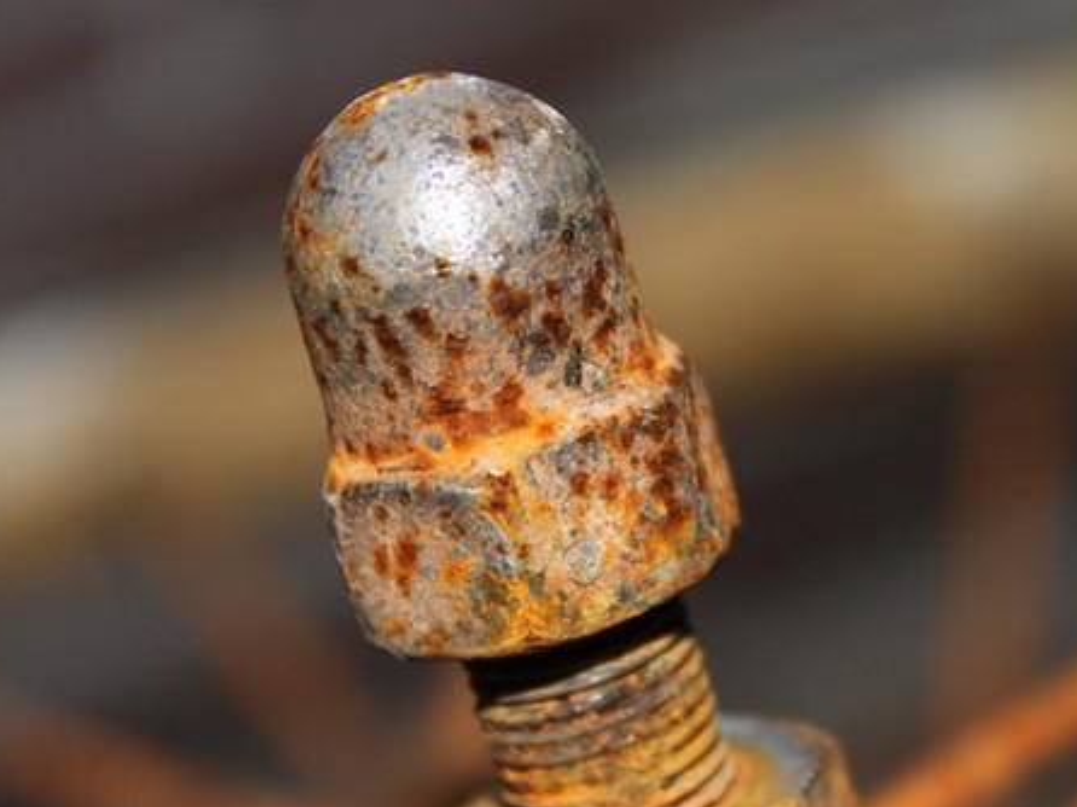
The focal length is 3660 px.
### the rusty dome cap nut at pixel (493, 380), width
Tell me briefly.
1.2 centimeters

### The rusty dome cap nut at pixel (493, 380) is how far from the camera? Tell me briefly.
Approximately 13.1 centimeters.

### Please estimate the real-world length of the rusty dome cap nut at pixel (493, 380), taking its longest visible dimension. Tell me briefly.
Roughly 2.1 centimeters at its longest.

### Checking: how far is the bolt thread at pixel (604, 730) from the rusty dome cap nut at pixel (493, 380)? Tell me briefly.
Estimated: 1.6 centimeters.

### what is distance of the bolt thread to the camera
Tell me briefly.
Roughly 14.0 centimeters from the viewpoint.

